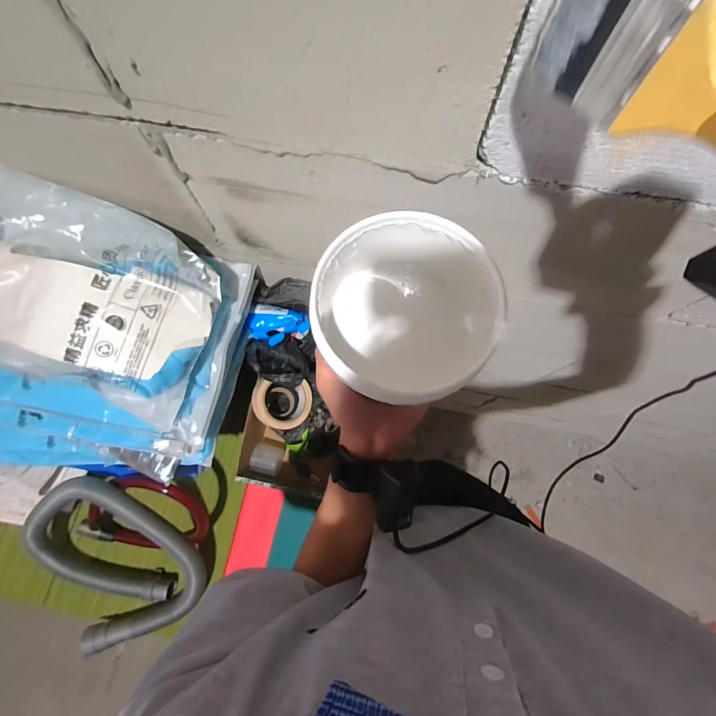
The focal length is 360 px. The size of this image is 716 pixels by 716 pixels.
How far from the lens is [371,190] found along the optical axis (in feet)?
1.18

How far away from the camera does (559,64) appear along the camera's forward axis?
0.19 metres

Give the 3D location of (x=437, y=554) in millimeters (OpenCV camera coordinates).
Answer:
(85, 210, 389)

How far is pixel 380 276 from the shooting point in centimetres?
30.3

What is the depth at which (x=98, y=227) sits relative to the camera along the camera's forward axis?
460 millimetres

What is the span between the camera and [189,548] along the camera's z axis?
62.0 cm

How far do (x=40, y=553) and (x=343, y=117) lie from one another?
83.8 centimetres

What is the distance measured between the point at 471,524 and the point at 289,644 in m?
0.28

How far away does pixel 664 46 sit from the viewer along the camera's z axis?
0.16 m

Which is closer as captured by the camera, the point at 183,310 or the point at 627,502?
the point at 183,310

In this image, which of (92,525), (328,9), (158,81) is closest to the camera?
(328,9)

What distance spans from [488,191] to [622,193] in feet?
0.36

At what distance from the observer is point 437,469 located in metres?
0.54

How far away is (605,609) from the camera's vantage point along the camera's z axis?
0.885ft

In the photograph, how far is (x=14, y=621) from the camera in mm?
1256

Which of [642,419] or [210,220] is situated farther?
[642,419]

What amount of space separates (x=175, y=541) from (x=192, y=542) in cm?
3.0

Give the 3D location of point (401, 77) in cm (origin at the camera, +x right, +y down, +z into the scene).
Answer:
(3.0, -19.3, 25.1)

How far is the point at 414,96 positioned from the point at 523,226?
0.17 m

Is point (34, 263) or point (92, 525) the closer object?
point (34, 263)

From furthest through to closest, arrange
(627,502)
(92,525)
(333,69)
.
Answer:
(627,502) > (92,525) > (333,69)

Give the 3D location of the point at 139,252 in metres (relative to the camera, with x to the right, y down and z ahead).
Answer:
(-0.255, -0.123, 0.424)

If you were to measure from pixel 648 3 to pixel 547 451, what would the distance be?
1.50 metres
